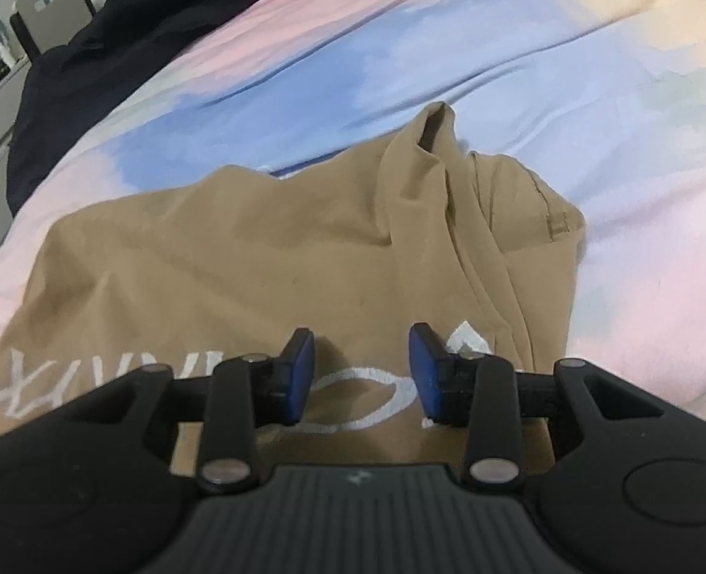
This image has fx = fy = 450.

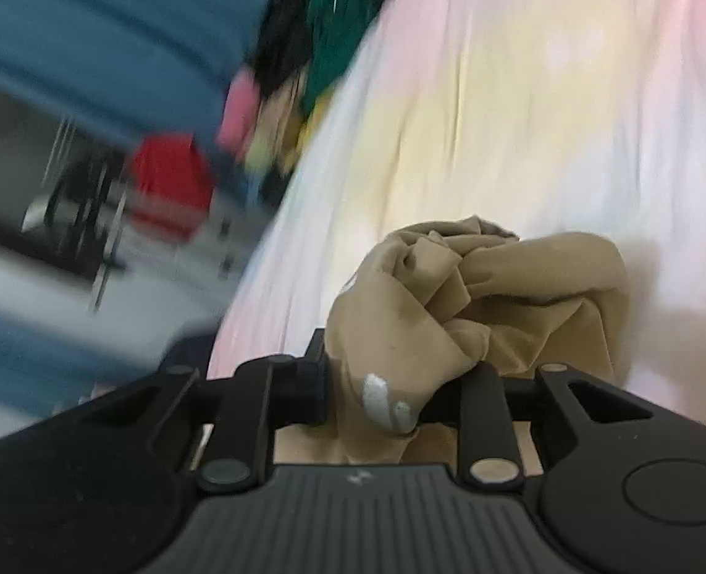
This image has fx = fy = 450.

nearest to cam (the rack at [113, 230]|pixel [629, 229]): pixel [629, 229]
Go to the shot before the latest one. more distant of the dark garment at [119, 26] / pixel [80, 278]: the dark garment at [119, 26]
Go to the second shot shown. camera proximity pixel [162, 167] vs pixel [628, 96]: pixel [628, 96]
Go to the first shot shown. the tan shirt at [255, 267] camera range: 7.3 inches
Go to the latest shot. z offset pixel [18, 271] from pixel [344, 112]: 38.3 inches
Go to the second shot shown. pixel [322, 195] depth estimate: 22.8 inches
